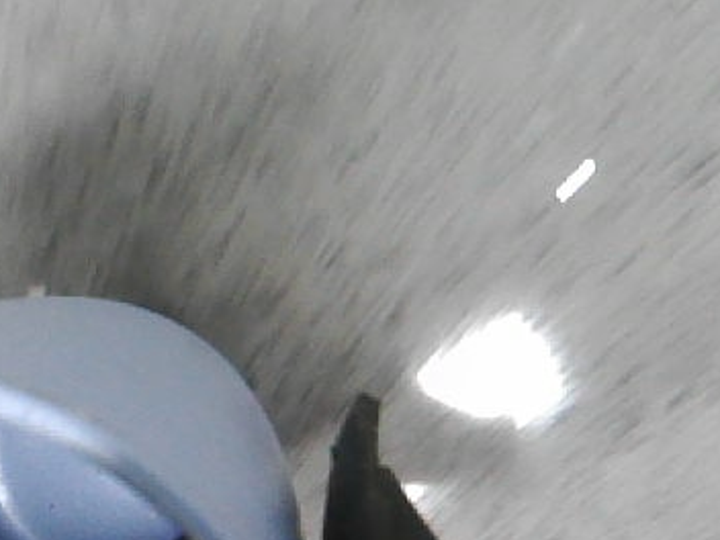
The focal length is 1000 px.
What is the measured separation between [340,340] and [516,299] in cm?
3.8

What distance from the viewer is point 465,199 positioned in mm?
211

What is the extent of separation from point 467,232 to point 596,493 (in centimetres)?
6.1

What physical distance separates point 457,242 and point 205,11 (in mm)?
71

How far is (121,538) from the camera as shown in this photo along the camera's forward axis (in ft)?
0.62

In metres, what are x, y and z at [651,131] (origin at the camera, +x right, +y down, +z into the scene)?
(0.060, -0.029, 0.214)

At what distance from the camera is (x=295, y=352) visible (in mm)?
209

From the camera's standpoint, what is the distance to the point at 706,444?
0.700 ft

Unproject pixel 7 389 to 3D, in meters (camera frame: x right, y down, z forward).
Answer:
(-0.029, 0.010, 0.082)

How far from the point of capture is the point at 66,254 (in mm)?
207

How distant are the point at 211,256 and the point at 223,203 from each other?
11mm

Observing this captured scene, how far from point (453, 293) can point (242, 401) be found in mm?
55

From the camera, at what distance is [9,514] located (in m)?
0.18

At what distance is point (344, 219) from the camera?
0.21 m

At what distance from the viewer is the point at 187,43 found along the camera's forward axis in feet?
0.68

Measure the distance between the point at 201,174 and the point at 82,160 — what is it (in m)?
0.03

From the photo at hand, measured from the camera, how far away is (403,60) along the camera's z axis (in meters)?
0.21

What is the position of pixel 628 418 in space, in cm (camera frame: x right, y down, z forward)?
(5.6, 3.1, 21.3)
